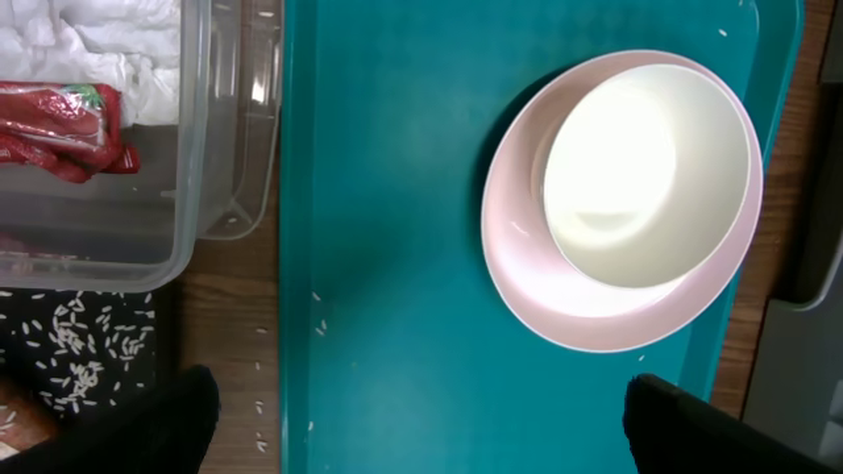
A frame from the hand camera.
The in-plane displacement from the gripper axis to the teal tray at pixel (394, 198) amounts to 1.7 cm to the left and 2.0 cm down.
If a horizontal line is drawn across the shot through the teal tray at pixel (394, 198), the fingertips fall below it.
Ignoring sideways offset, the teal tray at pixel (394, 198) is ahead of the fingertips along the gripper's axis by 17.4 cm.
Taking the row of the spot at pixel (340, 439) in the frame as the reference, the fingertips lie above it.
